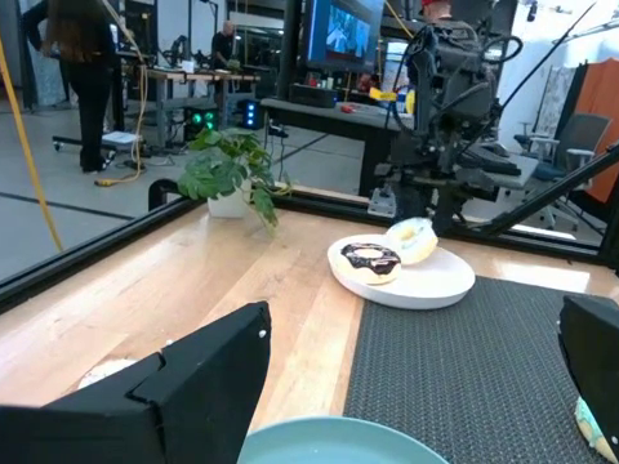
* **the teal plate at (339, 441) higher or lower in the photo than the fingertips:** lower
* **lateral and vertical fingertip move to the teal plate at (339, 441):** 3.3cm left; 17.2cm down
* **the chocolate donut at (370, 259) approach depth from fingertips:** 38.8cm
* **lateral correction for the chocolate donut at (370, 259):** left
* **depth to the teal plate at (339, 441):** 28.2cm
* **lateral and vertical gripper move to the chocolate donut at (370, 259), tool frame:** 1.5cm left; 15.2cm down
